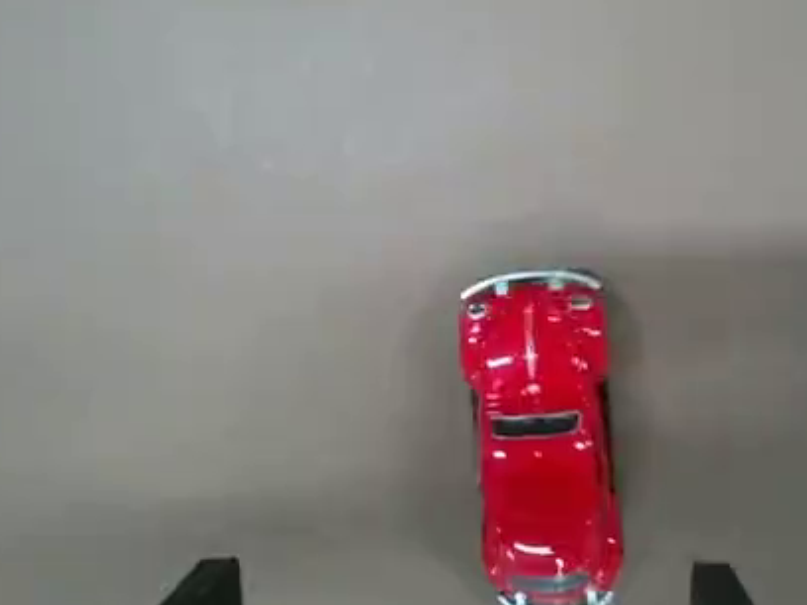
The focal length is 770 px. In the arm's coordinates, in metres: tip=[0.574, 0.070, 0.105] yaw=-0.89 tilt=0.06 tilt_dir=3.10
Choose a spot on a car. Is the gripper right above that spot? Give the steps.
Car: pixel (537, 435)
Spot straight below the gripper: (499, 448)
Offset right in the picture: about 0.012 m
Offset up in the picture: about 0.005 m
Picture right, in the arm's axes = (cos(yaw), sin(yaw)) = (cos(-0.89), sin(-0.89)) = (0.629, -0.777)
Picture up, in the arm's axes = (-sin(yaw), cos(yaw)) = (0.777, 0.629)
Move = offset right * picture right + offset up * picture up = 0.012 * (0.629, -0.777) + 0.005 * (0.777, 0.629) = (0.011, -0.006) m
New position = tip + move = (0.574, 0.070) + (0.011, -0.006) = (0.585, 0.064) m
Distance to move = sqrt(0.011^2 + (-0.006)^2) = 0.013 m
Lined up (within 0.02 m)? 0.013 < 0.02, so yes
